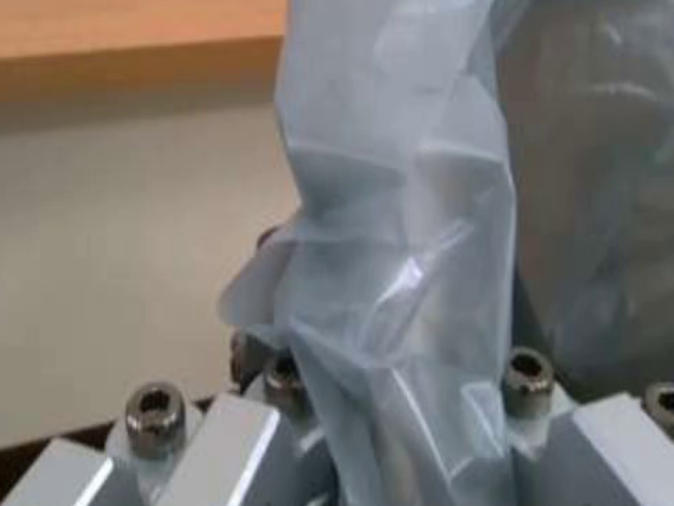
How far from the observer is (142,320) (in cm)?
34.4

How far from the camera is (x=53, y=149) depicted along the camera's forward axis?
0.945 feet

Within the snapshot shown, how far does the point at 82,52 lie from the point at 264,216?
11.2cm

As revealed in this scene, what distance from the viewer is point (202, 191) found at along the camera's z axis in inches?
12.76

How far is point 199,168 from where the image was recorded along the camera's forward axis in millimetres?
318

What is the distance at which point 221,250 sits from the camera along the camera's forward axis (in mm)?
343

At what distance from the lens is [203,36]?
28.4 centimetres

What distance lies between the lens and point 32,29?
0.279 m

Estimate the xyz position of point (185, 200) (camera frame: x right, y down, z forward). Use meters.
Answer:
(-0.073, -0.019, 0.323)

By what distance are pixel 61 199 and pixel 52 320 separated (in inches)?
2.00

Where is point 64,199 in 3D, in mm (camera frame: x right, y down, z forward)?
(-124, -18, 301)

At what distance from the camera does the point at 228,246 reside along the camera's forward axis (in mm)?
343

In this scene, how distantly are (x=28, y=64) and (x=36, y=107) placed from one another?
0.067 feet

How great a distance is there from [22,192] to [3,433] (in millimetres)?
106
